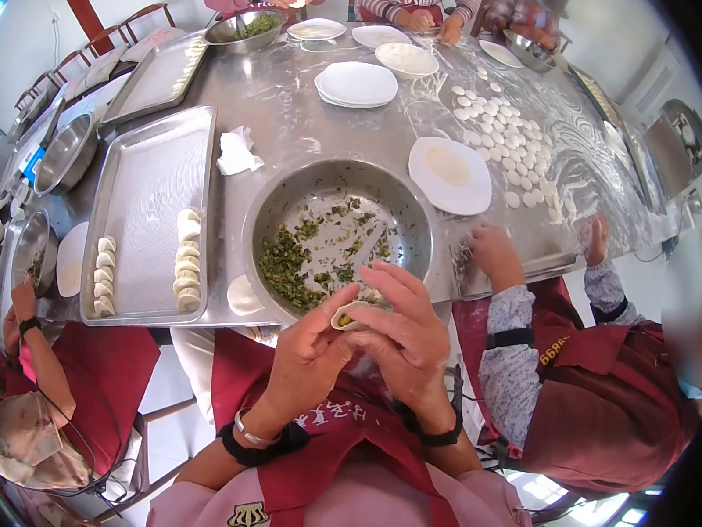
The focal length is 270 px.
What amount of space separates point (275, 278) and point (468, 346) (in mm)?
443

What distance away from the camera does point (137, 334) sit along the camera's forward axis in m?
0.599

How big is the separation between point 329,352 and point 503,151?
63.5 centimetres

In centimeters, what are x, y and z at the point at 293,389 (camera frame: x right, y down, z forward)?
(-4.7, 11.0, 21.3)

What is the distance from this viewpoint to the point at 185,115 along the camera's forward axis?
0.478 meters

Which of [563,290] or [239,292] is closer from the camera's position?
[239,292]

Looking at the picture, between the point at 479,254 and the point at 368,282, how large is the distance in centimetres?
27.9

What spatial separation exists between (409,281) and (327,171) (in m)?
0.279

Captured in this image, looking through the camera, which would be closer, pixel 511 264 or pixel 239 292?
pixel 511 264

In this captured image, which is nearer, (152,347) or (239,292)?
(239,292)

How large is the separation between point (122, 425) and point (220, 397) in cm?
38.0

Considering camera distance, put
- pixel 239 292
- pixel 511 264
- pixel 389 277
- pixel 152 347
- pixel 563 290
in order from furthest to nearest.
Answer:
pixel 152 347
pixel 563 290
pixel 239 292
pixel 511 264
pixel 389 277

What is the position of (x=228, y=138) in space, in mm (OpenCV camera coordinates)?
(-239, -249, 454)

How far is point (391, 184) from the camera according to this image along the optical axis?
0.432m

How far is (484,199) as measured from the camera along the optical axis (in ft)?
1.627

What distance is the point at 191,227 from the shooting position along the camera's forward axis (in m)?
0.433

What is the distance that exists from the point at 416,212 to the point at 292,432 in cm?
36.3

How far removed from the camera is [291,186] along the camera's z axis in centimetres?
42.4

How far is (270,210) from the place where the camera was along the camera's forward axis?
408mm

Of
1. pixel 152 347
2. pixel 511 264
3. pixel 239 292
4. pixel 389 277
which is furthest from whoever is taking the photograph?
pixel 152 347

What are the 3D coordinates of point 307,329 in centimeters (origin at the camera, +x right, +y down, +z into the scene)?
(-3.8, 5.9, 23.3)

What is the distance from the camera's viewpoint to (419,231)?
42.0 centimetres

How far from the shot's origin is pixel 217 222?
491 mm
